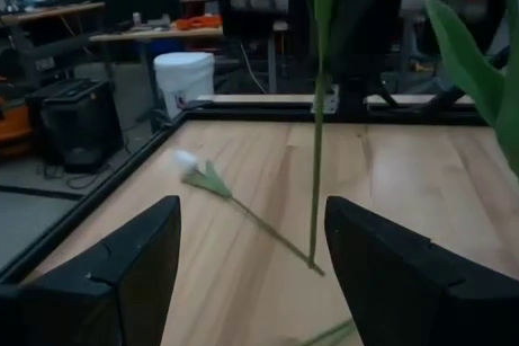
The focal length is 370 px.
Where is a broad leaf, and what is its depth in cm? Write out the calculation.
Location: (472, 73)
Edge pixels: (427, 11), (499, 107)
Size in the image = √((499 − 427)² + (107 − 11)²) = 120 px
Actual size ≈ 5.9 cm
Depth = focal length × actual size / size in the image = 370 × 5.9 / 120 = 18.2 cm
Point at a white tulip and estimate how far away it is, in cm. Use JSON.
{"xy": [186, 160], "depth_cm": 61.7}
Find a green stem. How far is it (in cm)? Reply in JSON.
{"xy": [269, 229], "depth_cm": 47.3}
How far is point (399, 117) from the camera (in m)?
0.72
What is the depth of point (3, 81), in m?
2.70
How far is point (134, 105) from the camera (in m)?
3.59
